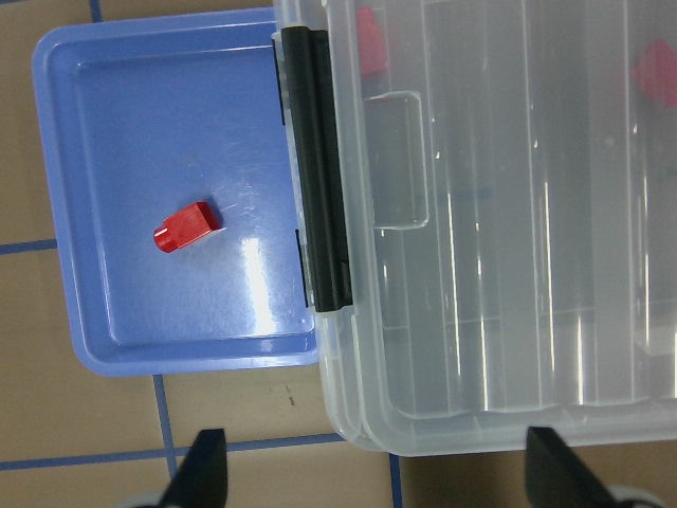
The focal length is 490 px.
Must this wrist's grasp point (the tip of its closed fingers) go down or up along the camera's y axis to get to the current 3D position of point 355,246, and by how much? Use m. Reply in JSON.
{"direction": "up", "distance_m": 0.063}

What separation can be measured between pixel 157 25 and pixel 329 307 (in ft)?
1.04

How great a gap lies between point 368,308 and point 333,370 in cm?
4.7

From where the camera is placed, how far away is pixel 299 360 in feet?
1.58

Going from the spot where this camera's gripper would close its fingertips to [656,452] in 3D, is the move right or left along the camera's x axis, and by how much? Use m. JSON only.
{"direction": "right", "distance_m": 0.318}

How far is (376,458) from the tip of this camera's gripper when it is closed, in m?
0.39

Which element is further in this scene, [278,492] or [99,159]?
[278,492]

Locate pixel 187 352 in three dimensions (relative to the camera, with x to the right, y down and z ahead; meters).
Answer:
(-0.156, 0.100, 0.493)

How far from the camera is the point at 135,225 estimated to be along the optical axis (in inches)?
19.28

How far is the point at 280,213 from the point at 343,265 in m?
0.19

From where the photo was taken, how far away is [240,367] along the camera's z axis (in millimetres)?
482

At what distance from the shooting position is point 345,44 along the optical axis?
30.2 cm

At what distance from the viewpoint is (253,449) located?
52.3 cm

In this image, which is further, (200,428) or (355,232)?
(200,428)

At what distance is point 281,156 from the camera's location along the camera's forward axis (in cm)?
47.7

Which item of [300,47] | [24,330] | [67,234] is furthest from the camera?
[24,330]

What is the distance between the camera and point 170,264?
0.49 meters

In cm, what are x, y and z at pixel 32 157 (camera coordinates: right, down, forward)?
(-30.9, -9.6, 48.5)

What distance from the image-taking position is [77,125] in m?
0.47

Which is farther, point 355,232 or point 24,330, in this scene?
point 24,330

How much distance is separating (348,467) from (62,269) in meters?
0.35

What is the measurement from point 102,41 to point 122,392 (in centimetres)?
34.8

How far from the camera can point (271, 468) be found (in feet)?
1.72

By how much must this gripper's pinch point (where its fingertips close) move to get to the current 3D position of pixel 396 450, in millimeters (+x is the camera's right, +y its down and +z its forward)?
(24, 73, 166)

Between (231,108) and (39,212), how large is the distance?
0.729 feet

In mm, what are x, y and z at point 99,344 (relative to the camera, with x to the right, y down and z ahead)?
(-245, 92, 494)

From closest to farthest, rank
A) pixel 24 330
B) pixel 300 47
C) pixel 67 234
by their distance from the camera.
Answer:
pixel 300 47 → pixel 67 234 → pixel 24 330
